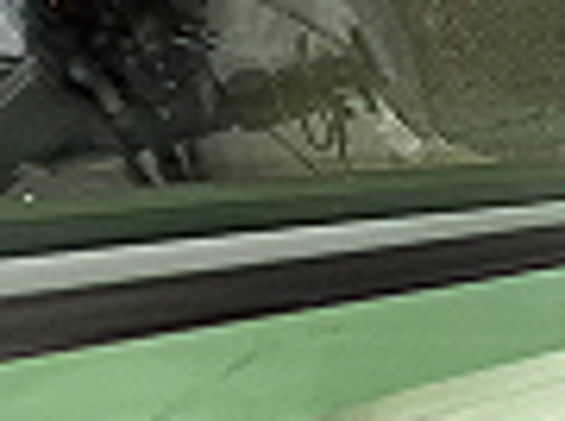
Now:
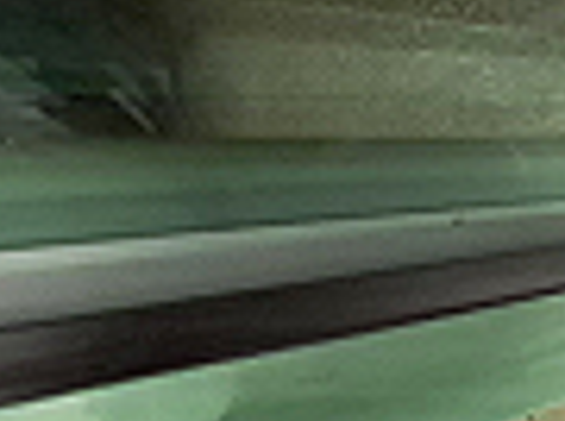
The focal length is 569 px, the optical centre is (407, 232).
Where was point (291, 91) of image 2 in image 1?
out of view
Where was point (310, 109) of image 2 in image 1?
out of view
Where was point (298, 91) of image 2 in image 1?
out of view
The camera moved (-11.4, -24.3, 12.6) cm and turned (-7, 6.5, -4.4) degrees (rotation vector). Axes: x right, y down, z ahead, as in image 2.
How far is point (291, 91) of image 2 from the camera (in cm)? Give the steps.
Same point in image 1: out of view, so can't triangulate
Depth ~ 17.9 cm
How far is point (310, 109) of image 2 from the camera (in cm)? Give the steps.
Same point in image 1: out of view, so can't triangulate
Depth ~ 18.2 cm
